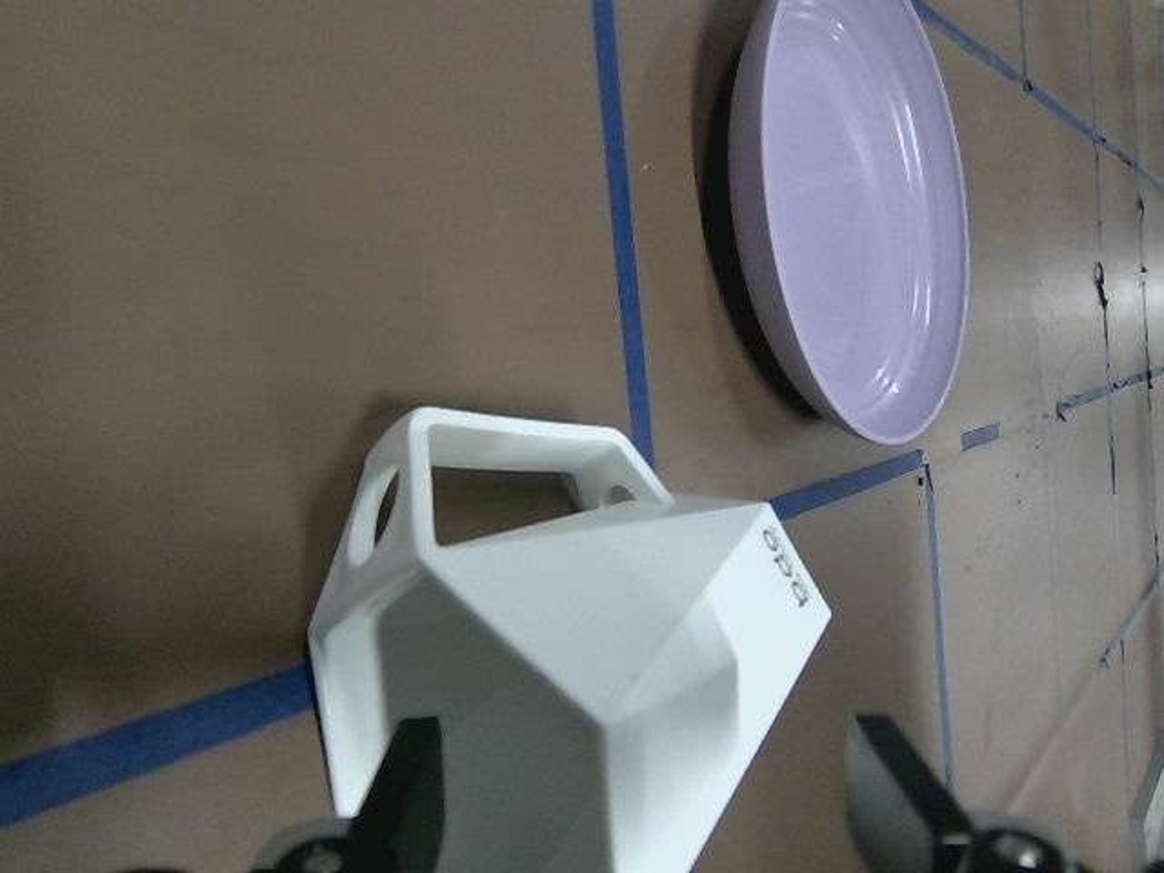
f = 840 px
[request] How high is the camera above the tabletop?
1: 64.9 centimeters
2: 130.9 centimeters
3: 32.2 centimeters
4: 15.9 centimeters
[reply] 4: 15.9 centimeters
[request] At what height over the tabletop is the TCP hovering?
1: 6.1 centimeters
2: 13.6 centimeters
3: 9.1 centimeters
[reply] 1: 6.1 centimeters
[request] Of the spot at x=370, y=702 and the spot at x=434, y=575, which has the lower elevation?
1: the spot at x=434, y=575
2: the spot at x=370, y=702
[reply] 2: the spot at x=370, y=702
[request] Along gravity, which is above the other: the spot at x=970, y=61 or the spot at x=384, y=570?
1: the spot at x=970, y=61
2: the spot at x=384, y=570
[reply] 2: the spot at x=384, y=570
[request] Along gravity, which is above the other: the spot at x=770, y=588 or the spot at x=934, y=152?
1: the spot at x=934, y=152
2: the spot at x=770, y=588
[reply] 2: the spot at x=770, y=588
